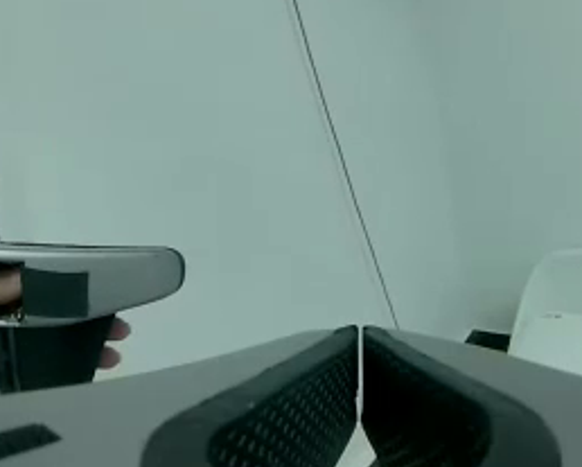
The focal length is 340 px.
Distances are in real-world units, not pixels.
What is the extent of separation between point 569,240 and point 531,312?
1.367ft

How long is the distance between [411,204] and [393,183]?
130 mm

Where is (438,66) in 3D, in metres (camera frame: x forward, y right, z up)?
(1.207, 0.600, 0.686)

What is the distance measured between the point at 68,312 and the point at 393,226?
3.327ft

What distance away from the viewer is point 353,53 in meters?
0.92

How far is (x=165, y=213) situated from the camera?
624 mm

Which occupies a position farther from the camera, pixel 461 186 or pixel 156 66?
pixel 461 186

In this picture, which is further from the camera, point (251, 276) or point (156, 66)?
point (251, 276)

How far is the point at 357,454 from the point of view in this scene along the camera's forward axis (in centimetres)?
94.9

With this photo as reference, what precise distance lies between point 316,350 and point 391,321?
1043mm

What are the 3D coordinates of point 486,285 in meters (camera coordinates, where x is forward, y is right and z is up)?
(1.368, 0.847, -0.259)

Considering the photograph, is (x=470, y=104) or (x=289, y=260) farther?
(x=470, y=104)

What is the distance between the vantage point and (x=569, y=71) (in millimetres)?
843

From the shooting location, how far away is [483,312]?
141.8 centimetres

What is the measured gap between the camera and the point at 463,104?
3.896ft

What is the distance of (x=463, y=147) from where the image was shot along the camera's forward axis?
124.8 cm

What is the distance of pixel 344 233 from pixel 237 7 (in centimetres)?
62.1

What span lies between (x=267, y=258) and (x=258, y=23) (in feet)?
1.77

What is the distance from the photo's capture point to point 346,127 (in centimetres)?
90.8

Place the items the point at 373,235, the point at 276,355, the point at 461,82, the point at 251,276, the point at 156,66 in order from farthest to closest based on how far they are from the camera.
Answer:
the point at 461,82, the point at 373,235, the point at 251,276, the point at 156,66, the point at 276,355

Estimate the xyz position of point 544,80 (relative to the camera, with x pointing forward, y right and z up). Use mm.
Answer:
(919, 898, 528)

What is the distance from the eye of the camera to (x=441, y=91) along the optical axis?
1238 mm

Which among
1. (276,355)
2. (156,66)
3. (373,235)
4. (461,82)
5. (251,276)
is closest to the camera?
(276,355)
